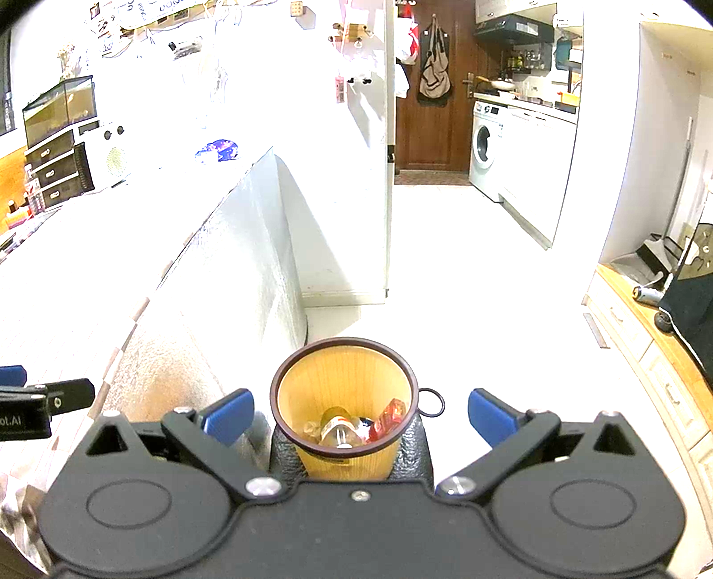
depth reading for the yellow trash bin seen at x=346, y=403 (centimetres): 71.6
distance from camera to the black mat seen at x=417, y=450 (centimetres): 71.6
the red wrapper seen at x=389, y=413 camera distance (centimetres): 57.0
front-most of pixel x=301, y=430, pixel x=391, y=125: pixel x=301, y=430
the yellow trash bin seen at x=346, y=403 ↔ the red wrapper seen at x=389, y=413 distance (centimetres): 17.1
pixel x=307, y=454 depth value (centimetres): 51.5
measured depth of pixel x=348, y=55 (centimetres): 86.7
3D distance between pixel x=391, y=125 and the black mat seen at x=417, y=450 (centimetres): 104.7
